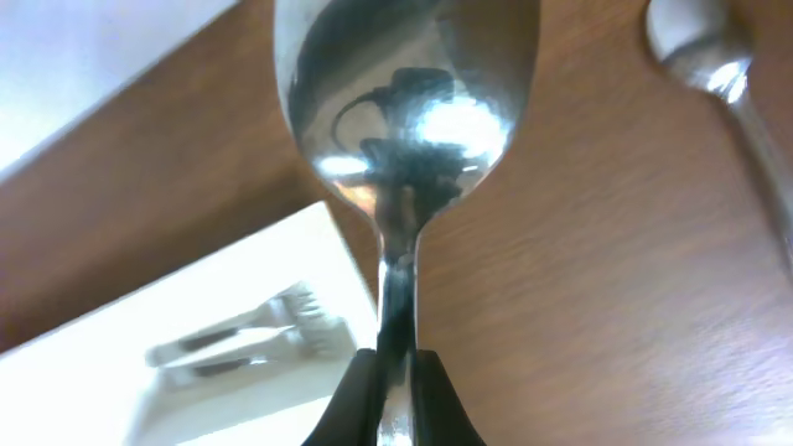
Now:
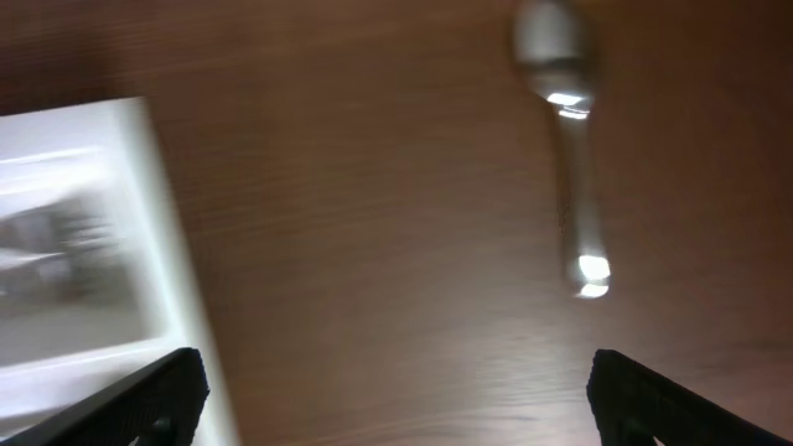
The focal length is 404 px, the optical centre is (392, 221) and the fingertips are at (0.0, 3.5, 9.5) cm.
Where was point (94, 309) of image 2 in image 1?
[326, 363]
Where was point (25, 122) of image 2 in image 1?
[259, 238]
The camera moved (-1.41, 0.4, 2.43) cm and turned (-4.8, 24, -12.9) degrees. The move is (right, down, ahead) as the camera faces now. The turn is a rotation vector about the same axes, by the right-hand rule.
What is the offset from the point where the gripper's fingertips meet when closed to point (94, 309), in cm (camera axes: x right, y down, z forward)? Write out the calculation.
Same point in image 1: (326, 363)
Lens distortion: small
Without the rotation = (326, 363) rotated by (4.8, -24, 12.9) degrees = (99, 307)
Disparity in x = 99 − 94 = 5 px, too small to triangulate
Estimated depth ≈ 24.1 cm
Right of the camera ≈ -18.0 cm
Down from the camera ≈ 5.3 cm
Offset = (right, down, depth) − fingertips = (-18.0, 5.3, 24.1) − (0.0, 3.5, 9.5) = (-18.0, 1.8, 14.6) cm
Between the fingers? no
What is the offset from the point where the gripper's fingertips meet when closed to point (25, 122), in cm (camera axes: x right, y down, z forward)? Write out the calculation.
Same point in image 1: (259, 238)
Lens distortion: small, but the shift is too small to rely on once the turn is undone
Estimated depth ≈ 17.8 cm
Right of the camera ≈ -16.4 cm
Down from the camera ≈ -4.4 cm
Offset = (right, down, depth) − fingertips = (-16.4, -4.4, 17.8) − (0.0, 3.5, 9.5) = (-16.4, -7.9, 8.3) cm
Between the fingers? no
